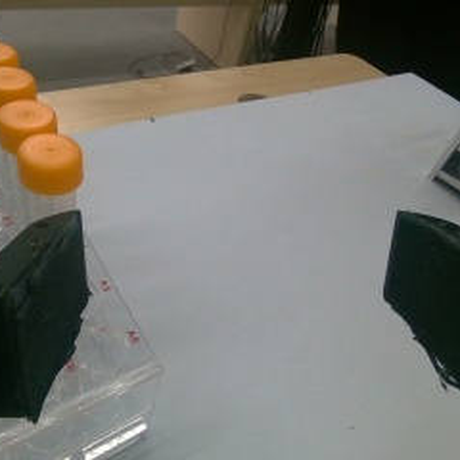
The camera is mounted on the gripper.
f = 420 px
> I'm wondering whether the orange cap near (50, 158) is less wide than 3 cm.
yes
> I want to know how far the orange cap near (50, 158) is from the camera. Reply in plain English.
The estimated depth of the orange cap near (50, 158) from the camera is 13.3 cm.
